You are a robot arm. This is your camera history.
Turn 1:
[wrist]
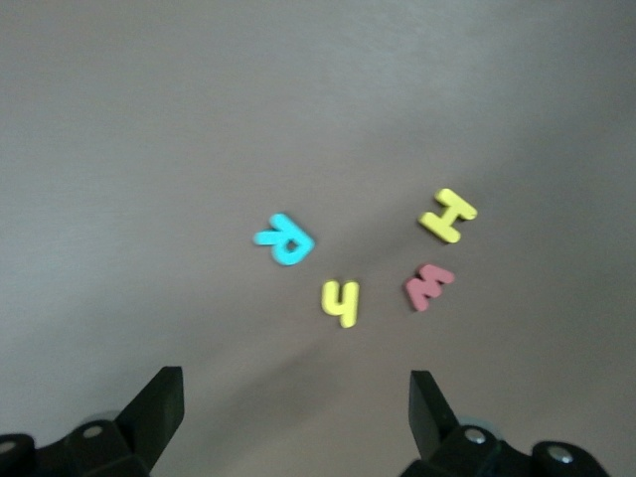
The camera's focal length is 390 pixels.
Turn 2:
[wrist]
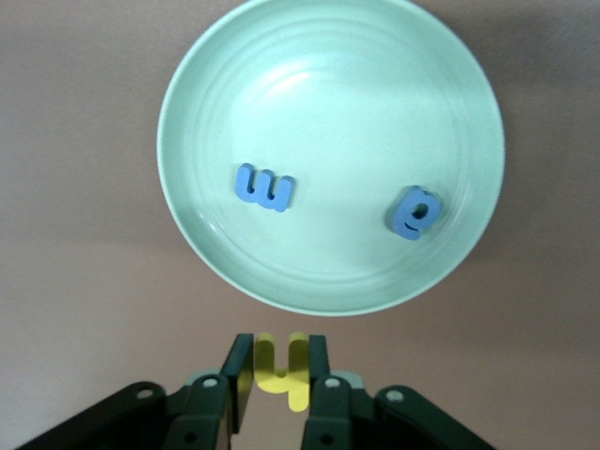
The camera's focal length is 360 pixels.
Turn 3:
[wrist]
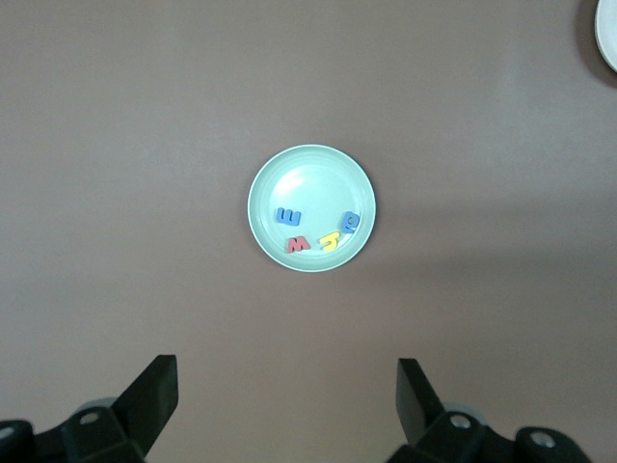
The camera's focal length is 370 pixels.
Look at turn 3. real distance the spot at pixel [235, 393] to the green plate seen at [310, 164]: 0.42 metres
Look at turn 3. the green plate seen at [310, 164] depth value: 0.59 metres
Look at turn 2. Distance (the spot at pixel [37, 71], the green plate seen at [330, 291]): 0.24 metres
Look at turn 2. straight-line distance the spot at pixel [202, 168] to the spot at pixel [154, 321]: 0.17 metres
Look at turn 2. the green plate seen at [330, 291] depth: 0.26 metres
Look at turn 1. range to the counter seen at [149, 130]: 0.25 metres
